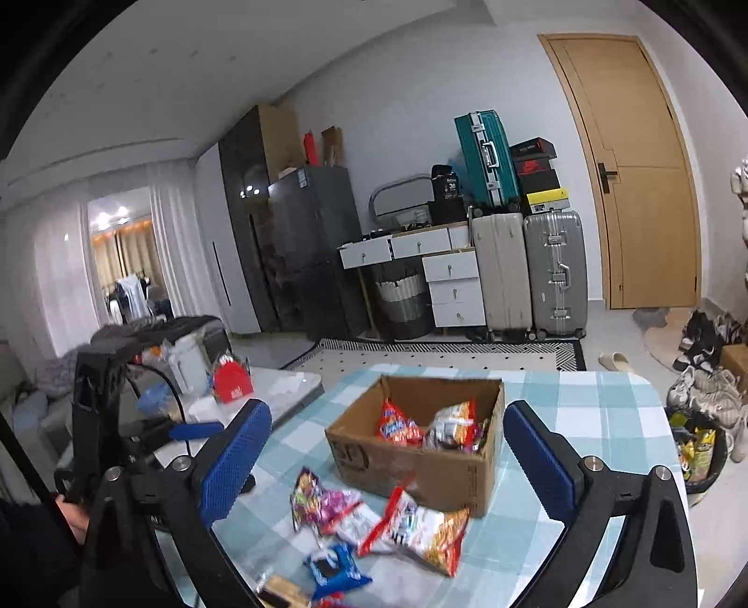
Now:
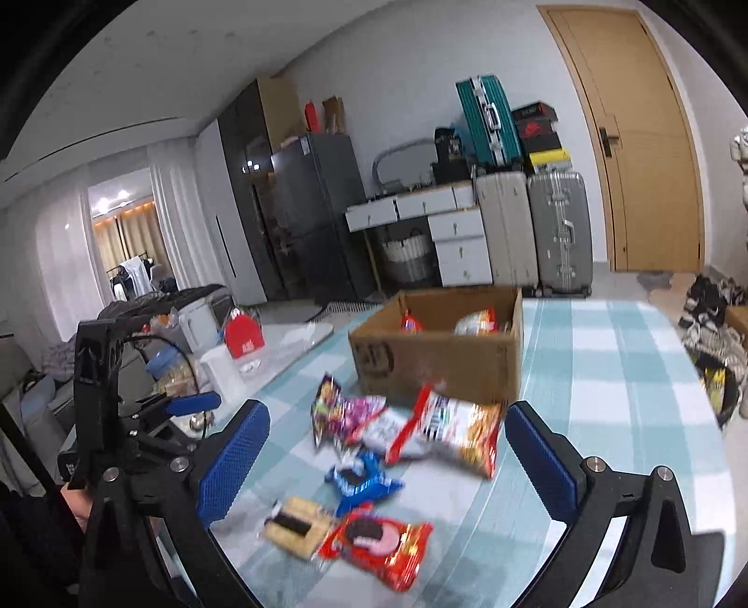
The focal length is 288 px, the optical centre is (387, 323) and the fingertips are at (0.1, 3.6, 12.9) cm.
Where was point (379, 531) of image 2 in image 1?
out of view
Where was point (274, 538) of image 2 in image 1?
out of view
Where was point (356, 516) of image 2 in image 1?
[328, 603]
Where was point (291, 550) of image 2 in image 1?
out of view
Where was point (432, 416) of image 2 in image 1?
[400, 522]
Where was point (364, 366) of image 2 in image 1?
[341, 459]
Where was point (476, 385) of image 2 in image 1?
[446, 491]
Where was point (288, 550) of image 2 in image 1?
out of view
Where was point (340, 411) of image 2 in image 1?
[317, 503]
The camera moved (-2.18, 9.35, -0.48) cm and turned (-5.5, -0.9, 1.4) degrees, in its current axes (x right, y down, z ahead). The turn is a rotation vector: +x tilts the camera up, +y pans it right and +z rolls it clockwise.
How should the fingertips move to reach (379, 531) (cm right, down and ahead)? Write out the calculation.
Same point in image 1: out of view, so can't triangulate
Depth by eye ≈ 18.4 cm
Right of the camera ≈ -0.6 cm
Down from the camera ≈ 16.5 cm
From the fingertips = (right, down, depth) − fingertips = (-0.6, 16.5, 18.4) − (0.1, 3.6, 12.9) = (-0.7, 12.9, 5.5) cm
Between the fingers? no
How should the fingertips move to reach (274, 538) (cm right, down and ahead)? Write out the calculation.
Same point in image 1: out of view, so can't triangulate
Depth by eye ≈ 20.4 cm
Right of the camera ≈ -10.9 cm
Down from the camera ≈ 20.8 cm
From the fingertips = (right, down, depth) − fingertips = (-10.9, 20.8, 20.4) − (0.1, 3.6, 12.9) = (-11.0, 17.2, 7.5) cm
Between the fingers? no
